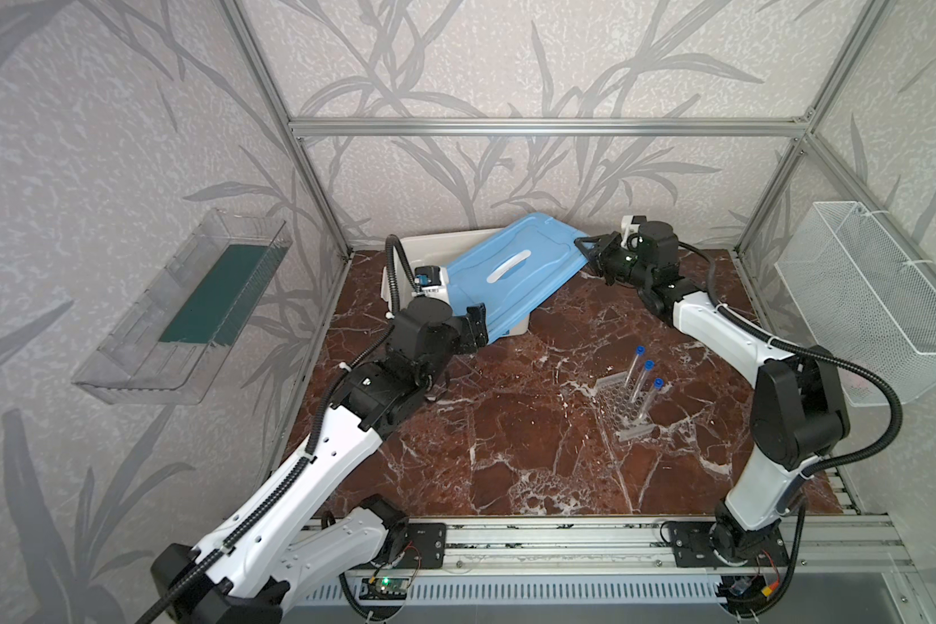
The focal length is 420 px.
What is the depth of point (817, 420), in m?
0.494
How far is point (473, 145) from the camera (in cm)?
102.9
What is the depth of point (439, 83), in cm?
91.4
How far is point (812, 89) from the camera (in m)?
0.920
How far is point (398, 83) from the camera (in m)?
0.913
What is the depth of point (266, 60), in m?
0.858
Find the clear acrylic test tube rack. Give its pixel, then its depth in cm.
(632, 420), 90.2 cm
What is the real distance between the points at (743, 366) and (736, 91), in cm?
68.7
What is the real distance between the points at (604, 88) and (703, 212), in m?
0.489
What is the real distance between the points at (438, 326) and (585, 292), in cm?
67.3
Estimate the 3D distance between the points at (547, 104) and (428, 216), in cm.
45.7
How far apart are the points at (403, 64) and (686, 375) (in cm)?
93.5
